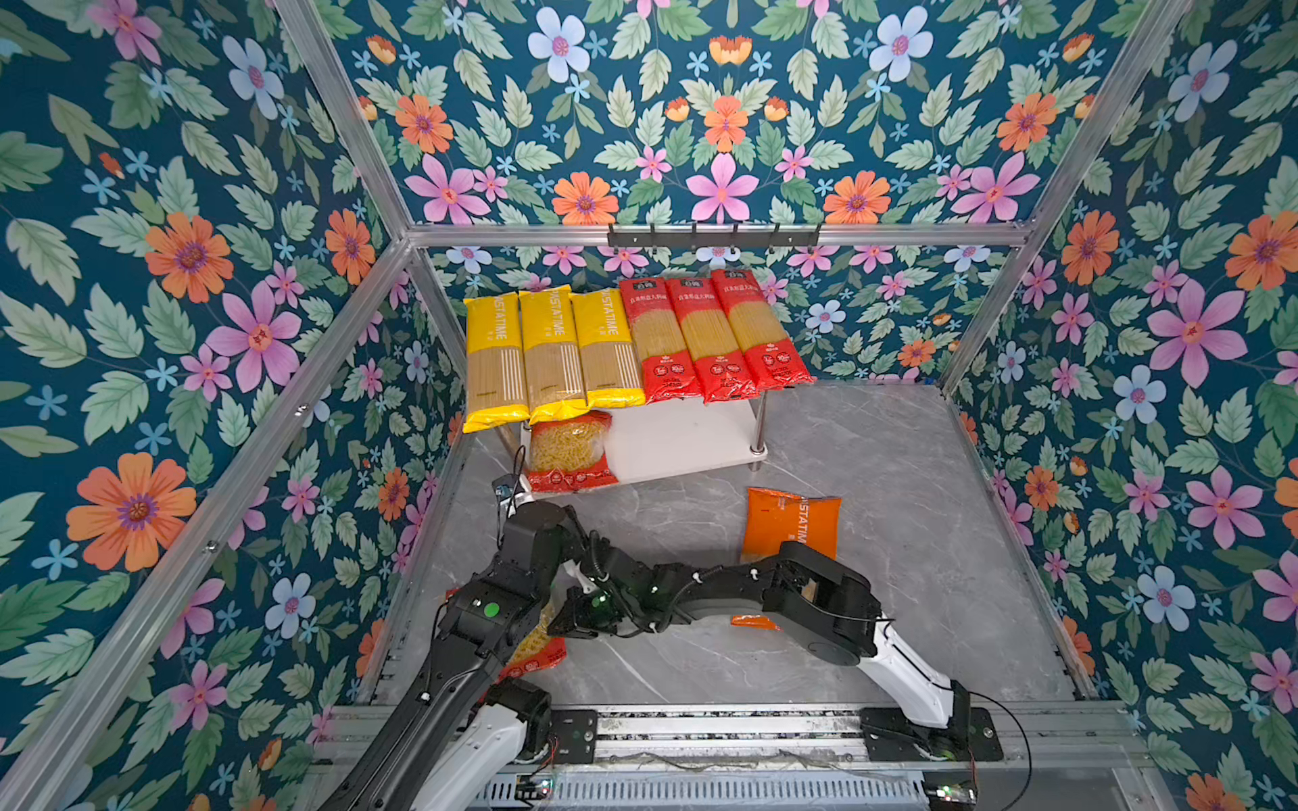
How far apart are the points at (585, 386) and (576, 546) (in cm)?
22.9
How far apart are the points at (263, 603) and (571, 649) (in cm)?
43.9
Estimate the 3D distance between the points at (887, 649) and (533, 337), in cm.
66.9
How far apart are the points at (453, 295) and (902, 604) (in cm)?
110.0
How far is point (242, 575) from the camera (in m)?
0.641
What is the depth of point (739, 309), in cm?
81.6
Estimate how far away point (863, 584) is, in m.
0.579
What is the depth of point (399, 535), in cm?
97.7
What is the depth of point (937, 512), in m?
1.007
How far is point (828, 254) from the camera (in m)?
1.003
